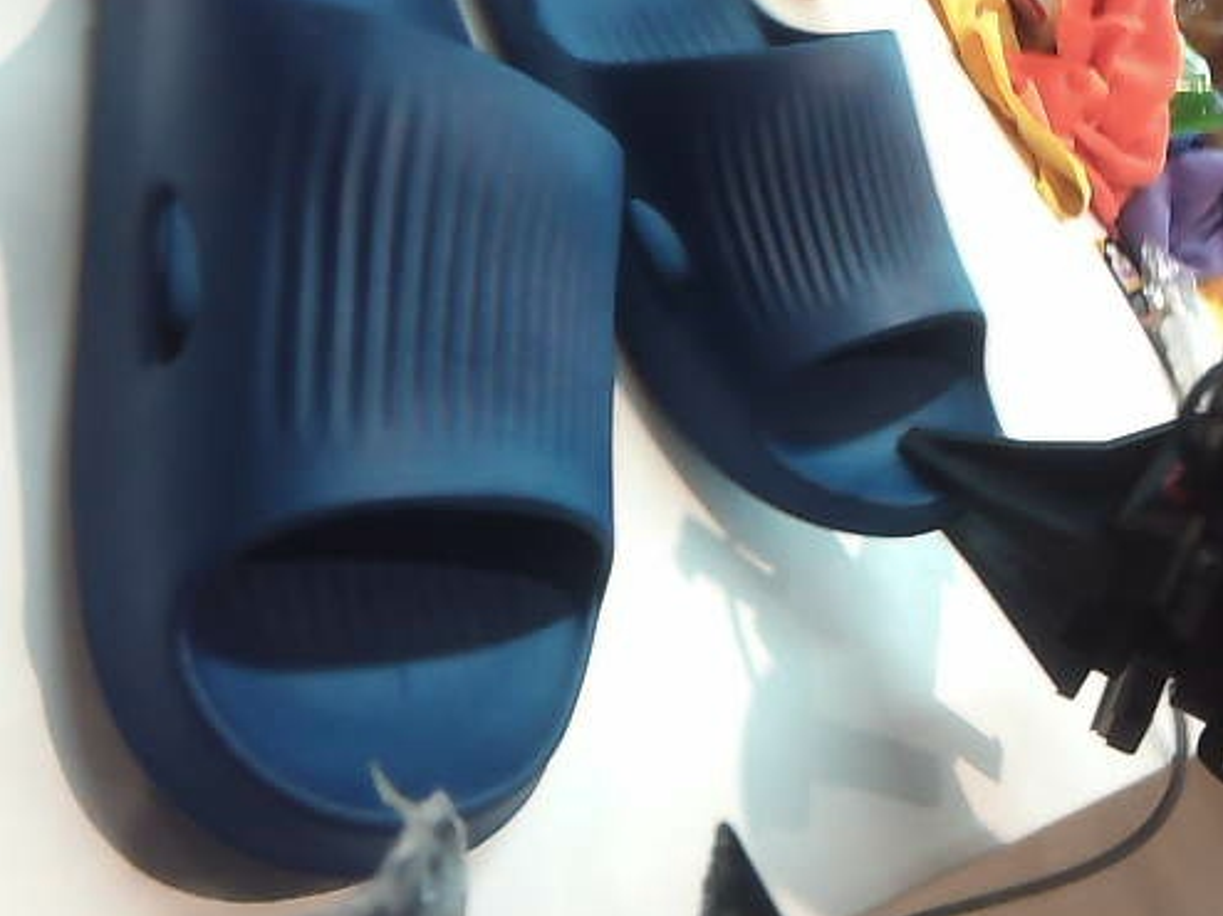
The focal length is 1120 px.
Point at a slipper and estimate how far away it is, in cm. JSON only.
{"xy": [342, 422], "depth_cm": 19.0}
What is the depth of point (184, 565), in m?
0.18
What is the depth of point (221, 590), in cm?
19.2
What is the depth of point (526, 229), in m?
0.23
